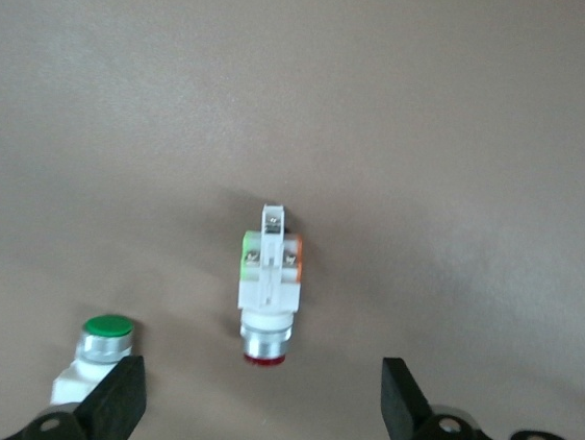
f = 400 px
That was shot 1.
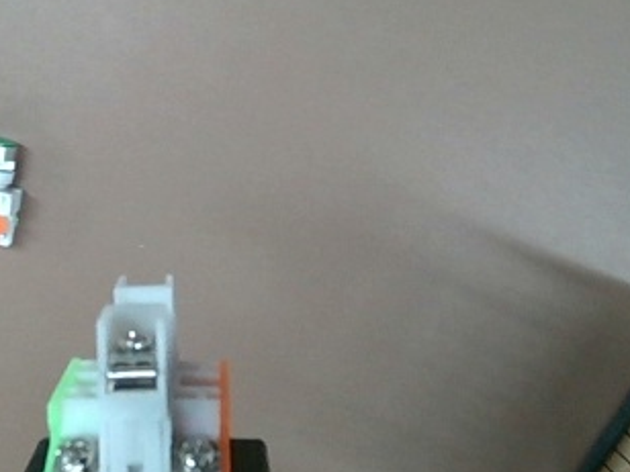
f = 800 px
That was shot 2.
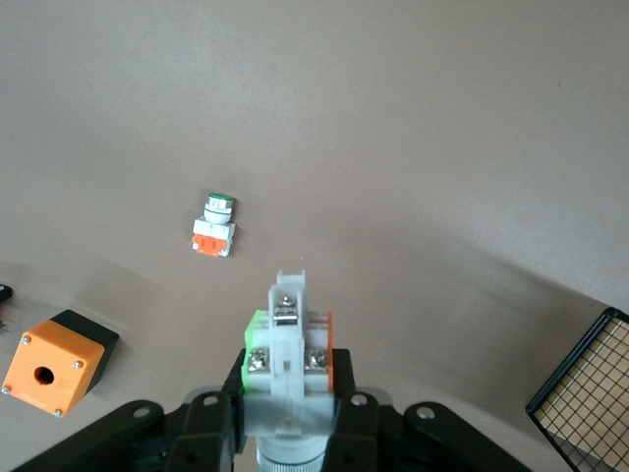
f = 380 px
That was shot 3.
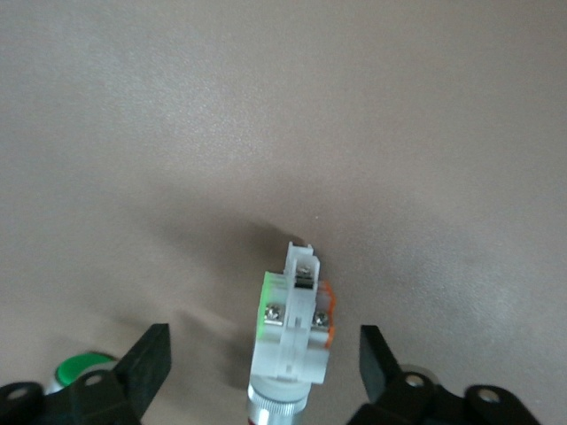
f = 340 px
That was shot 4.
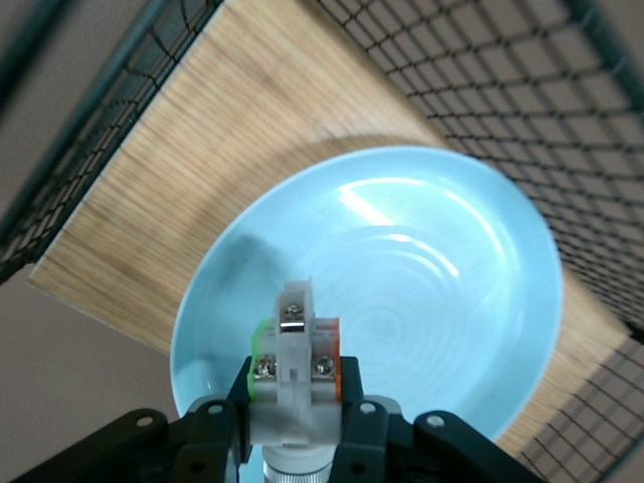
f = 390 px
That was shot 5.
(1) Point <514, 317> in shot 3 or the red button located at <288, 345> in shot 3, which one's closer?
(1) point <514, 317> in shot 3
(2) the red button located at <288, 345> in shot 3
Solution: (2)
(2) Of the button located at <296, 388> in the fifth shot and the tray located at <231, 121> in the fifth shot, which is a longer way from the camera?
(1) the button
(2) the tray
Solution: (2)
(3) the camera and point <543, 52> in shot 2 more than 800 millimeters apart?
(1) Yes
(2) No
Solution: (2)
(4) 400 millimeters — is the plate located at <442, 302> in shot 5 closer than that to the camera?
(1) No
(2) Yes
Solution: (2)
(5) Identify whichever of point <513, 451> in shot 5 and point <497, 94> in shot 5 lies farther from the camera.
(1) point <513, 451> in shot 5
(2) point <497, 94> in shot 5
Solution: (1)
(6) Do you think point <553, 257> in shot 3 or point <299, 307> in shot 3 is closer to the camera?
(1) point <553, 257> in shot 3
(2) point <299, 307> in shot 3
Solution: (2)
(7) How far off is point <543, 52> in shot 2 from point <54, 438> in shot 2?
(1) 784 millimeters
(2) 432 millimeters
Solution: (2)
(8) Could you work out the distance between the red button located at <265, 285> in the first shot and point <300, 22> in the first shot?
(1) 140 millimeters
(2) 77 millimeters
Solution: (1)
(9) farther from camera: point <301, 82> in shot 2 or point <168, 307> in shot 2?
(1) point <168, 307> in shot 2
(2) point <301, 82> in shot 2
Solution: (2)
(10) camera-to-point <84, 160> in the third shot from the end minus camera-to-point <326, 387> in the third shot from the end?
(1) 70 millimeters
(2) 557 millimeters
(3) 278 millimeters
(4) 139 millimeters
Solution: (3)
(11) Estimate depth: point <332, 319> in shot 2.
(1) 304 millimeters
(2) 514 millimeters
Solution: (2)
